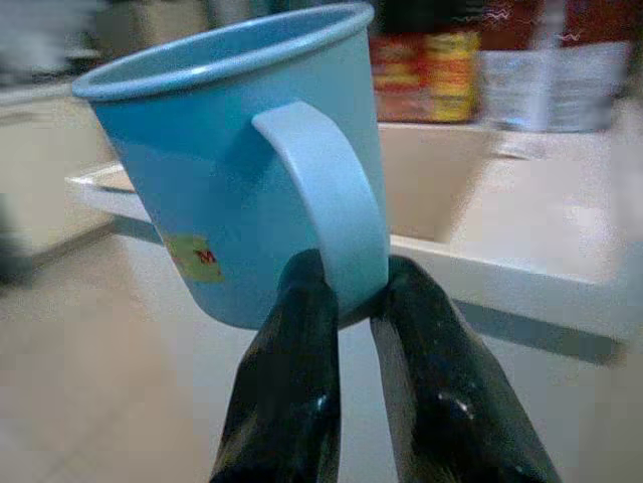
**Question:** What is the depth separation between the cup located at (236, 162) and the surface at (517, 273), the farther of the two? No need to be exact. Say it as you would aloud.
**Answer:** five inches

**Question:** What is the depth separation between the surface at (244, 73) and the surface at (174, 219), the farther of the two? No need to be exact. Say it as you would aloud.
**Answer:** one inch

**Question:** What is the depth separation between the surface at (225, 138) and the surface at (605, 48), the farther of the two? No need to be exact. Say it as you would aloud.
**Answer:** twelve inches

